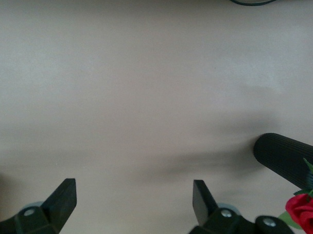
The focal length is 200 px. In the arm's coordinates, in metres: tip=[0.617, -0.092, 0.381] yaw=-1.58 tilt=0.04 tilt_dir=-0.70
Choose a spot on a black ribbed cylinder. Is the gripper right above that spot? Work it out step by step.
Black ribbed cylinder: at (285, 156)
Spot straight below the gripper: (140, 121)
Gap right in the picture ≈ 0.316 m
Gap up in the picture ≈ -0.065 m
Picture right, in the arm's axes = (cos(yaw), sin(yaw)) = (cos(-1.58), sin(-1.58)) = (-0.009, -1.000)
Picture up, in the arm's axes = (-sin(yaw), cos(yaw)) = (1.000, -0.009)
Move = gap right × picture right + gap up × picture up = 0.316 × (-0.009, -1.000) + (-0.065) × (1.000, -0.009) = (-0.068, -0.315) m
New position = tip + move = (0.617, -0.092) + (-0.068, -0.315) = (0.549, -0.407) m
Length of the move = √((-0.068)² + (-0.315)²) = 0.322 m
Lined up (within 0.02 m)? 0.322 ≥ 0.02, so no
